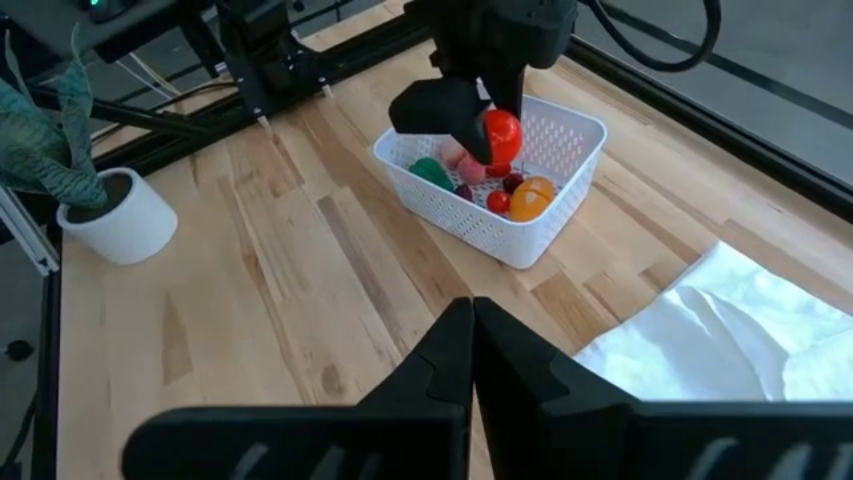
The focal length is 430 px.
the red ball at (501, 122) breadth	30 mm
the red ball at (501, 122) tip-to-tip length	49 mm
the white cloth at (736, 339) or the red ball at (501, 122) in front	the white cloth
